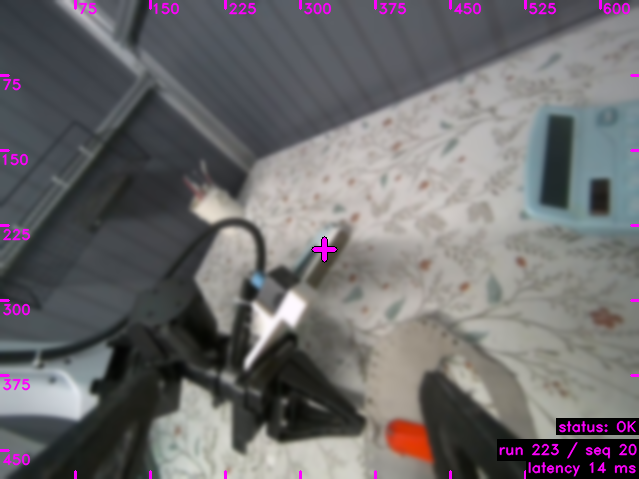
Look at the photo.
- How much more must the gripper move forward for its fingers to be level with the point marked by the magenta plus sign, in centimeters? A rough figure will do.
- Along where the gripper points, the separation between its tips and the point marked by the magenta plus sign is 29 cm.
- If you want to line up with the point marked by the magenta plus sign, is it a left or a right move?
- In this image, the point marked by the magenta plus sign sits on the gripper's right.
